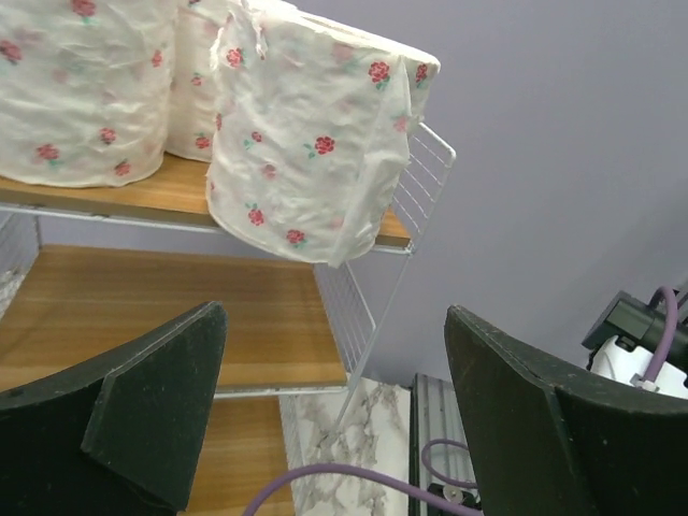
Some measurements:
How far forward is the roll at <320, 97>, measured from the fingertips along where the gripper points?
about 9.8 centimetres
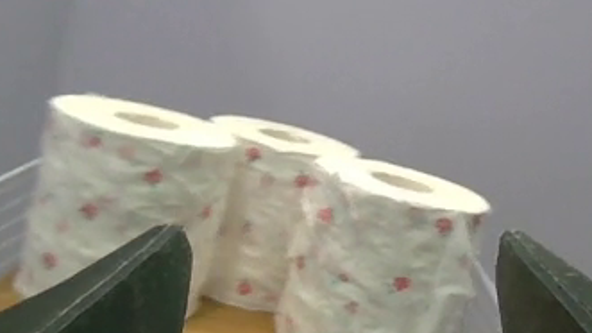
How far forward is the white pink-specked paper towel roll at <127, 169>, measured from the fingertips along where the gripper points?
about 15.8 centimetres
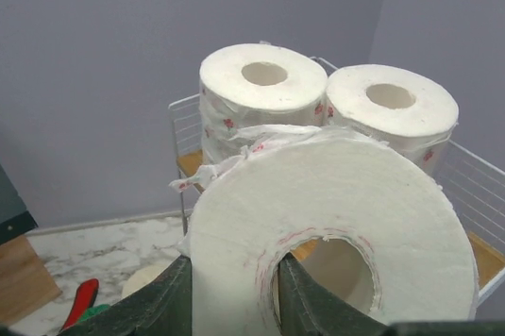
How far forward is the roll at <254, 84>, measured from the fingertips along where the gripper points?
about 19.4 centimetres
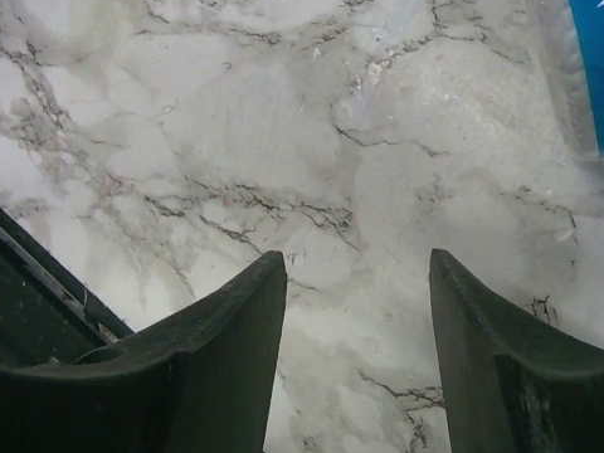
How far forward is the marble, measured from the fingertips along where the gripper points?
about 12.7 centimetres
